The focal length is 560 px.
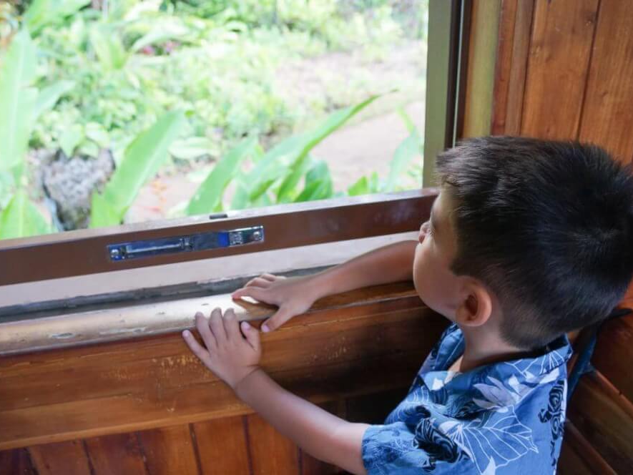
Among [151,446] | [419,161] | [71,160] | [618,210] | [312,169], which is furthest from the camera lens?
[419,161]

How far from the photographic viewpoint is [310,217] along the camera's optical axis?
2.81 ft

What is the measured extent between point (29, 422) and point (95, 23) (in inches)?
109

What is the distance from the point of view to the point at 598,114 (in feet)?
2.70

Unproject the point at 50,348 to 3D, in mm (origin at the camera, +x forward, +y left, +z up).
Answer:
(716, 344, -144)

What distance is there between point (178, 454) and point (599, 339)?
0.71m

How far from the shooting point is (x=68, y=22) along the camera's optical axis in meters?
2.99

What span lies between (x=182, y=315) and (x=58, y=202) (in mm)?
1532

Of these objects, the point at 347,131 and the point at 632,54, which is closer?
the point at 632,54

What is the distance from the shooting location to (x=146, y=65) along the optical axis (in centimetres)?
334

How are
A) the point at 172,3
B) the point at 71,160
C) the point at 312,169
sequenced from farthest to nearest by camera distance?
1. the point at 172,3
2. the point at 71,160
3. the point at 312,169

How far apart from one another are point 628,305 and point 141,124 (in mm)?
2810

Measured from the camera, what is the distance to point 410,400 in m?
0.73

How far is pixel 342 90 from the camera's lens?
437cm

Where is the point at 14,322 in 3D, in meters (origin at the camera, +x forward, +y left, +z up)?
(0.75, 0.41, -0.12)

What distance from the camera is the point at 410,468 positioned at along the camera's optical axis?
600 mm

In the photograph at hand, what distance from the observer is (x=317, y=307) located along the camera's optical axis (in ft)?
2.55

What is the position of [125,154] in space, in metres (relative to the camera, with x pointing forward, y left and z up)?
(1.56, 0.54, 0.23)

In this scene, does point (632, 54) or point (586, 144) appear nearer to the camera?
point (586, 144)

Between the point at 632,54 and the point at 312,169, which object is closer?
the point at 632,54

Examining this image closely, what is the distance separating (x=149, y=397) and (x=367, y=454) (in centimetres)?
34

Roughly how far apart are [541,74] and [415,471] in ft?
1.79

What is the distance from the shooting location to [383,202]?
88cm
